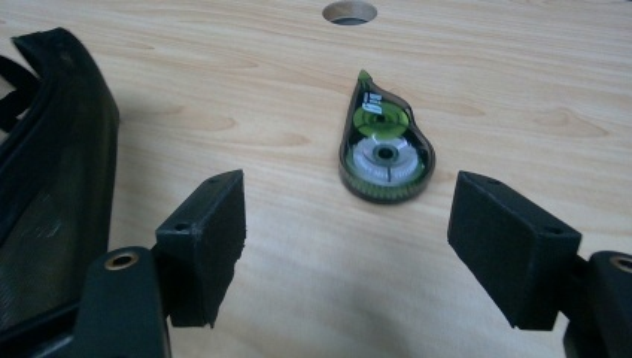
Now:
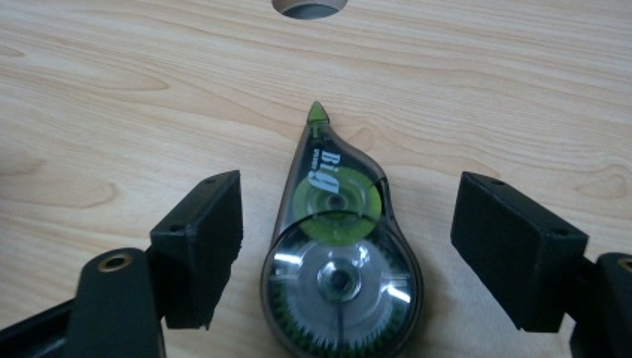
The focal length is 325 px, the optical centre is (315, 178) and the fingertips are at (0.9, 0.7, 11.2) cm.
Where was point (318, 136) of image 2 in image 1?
[366, 87]
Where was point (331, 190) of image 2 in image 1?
[377, 112]
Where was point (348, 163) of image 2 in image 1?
[386, 99]
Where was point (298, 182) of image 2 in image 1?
[356, 109]
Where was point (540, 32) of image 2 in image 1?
[516, 32]
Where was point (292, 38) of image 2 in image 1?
[340, 36]
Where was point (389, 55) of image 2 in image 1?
[409, 47]
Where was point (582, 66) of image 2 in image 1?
[544, 53]
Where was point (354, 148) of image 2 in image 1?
[389, 93]
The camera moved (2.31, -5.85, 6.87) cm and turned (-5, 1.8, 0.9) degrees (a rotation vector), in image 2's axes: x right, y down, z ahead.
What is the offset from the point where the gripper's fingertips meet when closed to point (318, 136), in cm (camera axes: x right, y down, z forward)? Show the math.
Same point in image 1: (366, 87)
Lens distortion: small
Without the rotation = (366, 87) rotated by (5, -1.8, -0.9) degrees = (355, 55)
Shift in y = 55 - 136 = -81 px
Pixels from centre = 55 - 178 = -123 px
Depth = (focal length * move down - pixels from centre * move ahead) / shift = (325 * (-5.85) - (-123) * 6.87) / (-81) = (-1901.25 - (-845.01)) / (-81) = -1056.24 / (-81) = 13.0 cm
Right of the camera = (x - centre x) * depth / focal length = (318 - 315) * 13.0 / 325 = 0.1 cm
Down from the camera = (y - centre y) * depth / focal length = (136 - 178) * 13.0 / 325 = -1.7 cm
Offset = (right, down, depth) - fingertips = (0.1, -1.7, 13.0) - (0.9, 0.7, 11.2) = (-0.8, -2.4, 1.8) cm
Between the fingers? no
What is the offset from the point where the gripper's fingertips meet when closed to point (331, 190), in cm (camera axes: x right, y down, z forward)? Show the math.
Same point in image 1: (377, 112)
Lens distortion: small
Without the rotation = (377, 112) rotated by (5, -1.8, -0.9) degrees = (366, 81)
Shift in y = 81 - 190 = -109 px
Pixels from centre = 81 - 178 = -97 px
Depth = (focal length * move down - pixels from centre * move ahead) / shift = (325 * (-5.85) - (-97) * 6.87) / (-109) = (-1901.25 - (-666.39)) / (-109) = -1234.86 / (-109) = 11.3 cm
Right of the camera = (x - centre x) * depth / focal length = (331 - 315) * 11.3 / 325 = 0.6 cm
Down from the camera = (y - centre y) * depth / focal length = (190 - 178) * 11.3 / 325 = 0.4 cm
Offset = (right, down, depth) - fingertips = (0.6, 0.4, 11.3) - (0.9, 0.7, 11.2) = (-0.3, -0.3, 0.1) cm
Between the fingers? yes
